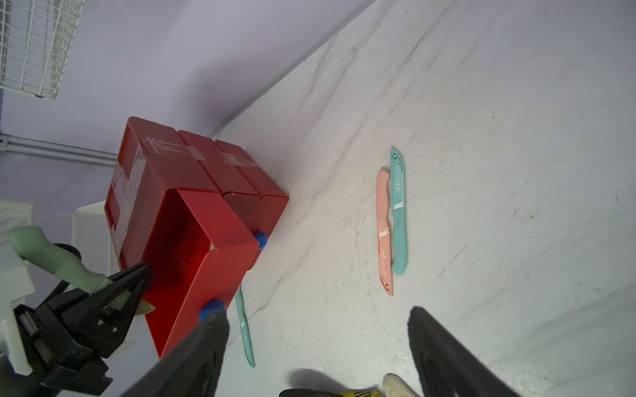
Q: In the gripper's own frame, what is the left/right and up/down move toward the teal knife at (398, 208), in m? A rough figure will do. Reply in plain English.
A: Move the gripper 0.12 m to the right and 0.07 m down.
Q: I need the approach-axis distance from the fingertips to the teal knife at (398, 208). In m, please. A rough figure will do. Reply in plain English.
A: About 0.22 m along the axis.
